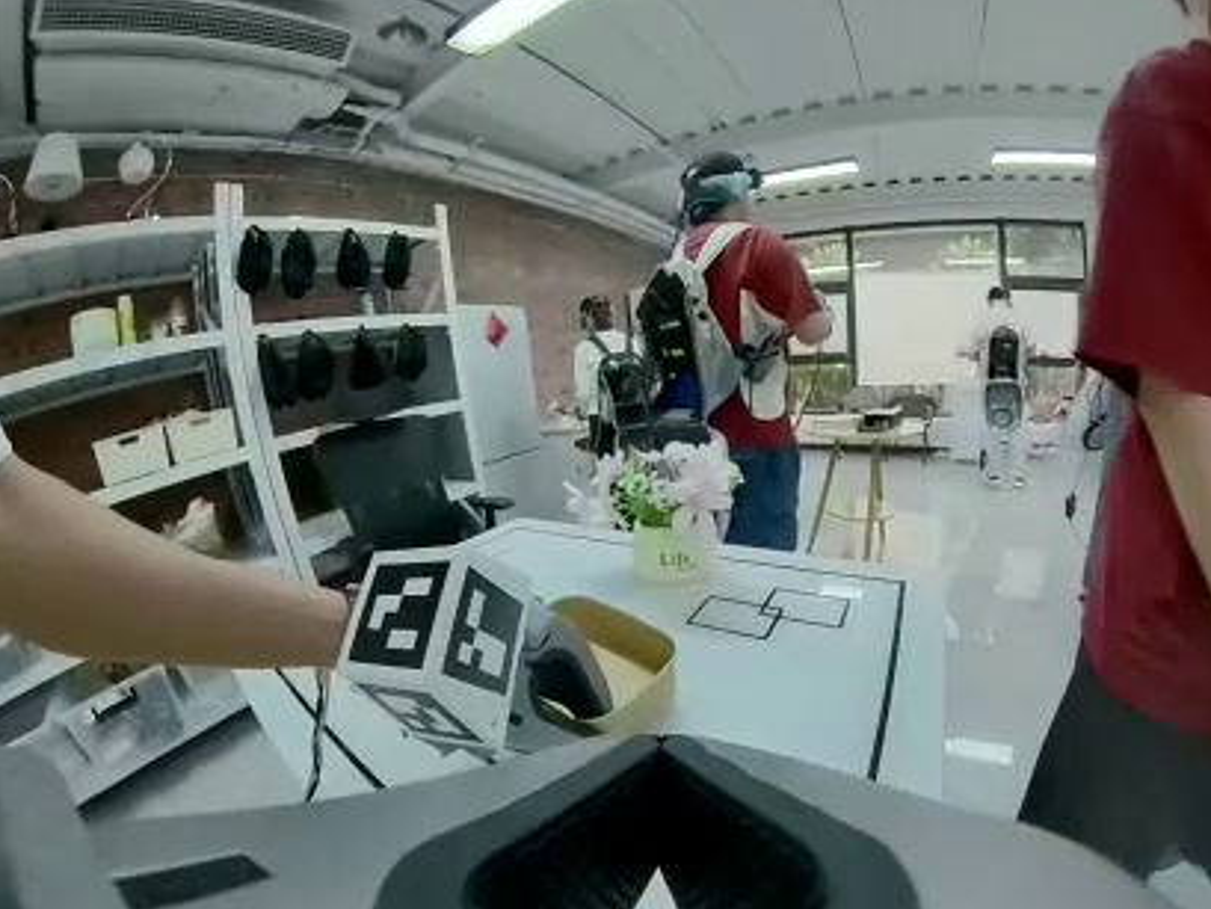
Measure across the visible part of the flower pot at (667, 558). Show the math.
Real span: about 10.7 cm
Opposite edges: (635, 553), (715, 553)
Span in the image = 715 - 635 = 80 px
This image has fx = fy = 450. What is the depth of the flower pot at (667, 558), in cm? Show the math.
Depth = focal length * real span / span in the image = 450 * 10.7 / 80 = 60.2 cm
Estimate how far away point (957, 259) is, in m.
3.829
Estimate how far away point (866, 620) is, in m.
0.470
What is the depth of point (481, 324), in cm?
224.3
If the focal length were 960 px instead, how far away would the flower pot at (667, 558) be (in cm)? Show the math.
Depth = focal length * real span / span in the image = 960 * 10.7 / 80 = 128.4 cm
